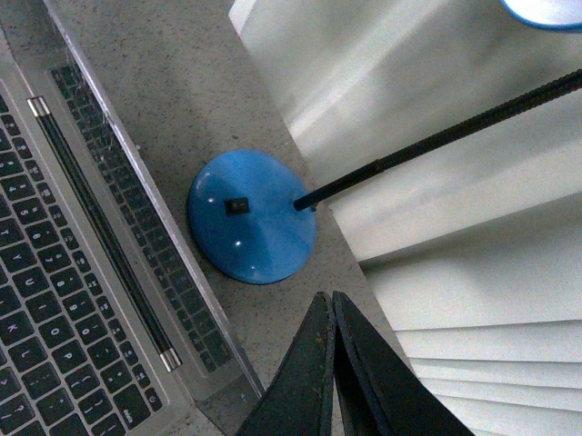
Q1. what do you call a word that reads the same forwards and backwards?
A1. it's called a palindrome.

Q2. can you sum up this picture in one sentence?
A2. a dark gripper points down toward a blue lamp with a black arm, with an open laptop on the left and pale folded material on the right.

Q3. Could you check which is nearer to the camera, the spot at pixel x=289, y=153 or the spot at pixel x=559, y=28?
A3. That would be the spot at pixel x=559, y=28.

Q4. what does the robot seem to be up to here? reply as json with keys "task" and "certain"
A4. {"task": "hovering over the scene without holding anything, exact goal unclear", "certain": false}

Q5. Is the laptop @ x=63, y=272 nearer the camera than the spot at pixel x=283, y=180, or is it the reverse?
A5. It looks like the laptop @ x=63, y=272 is nearer.

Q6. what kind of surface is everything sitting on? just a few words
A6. a grey, speckled surface

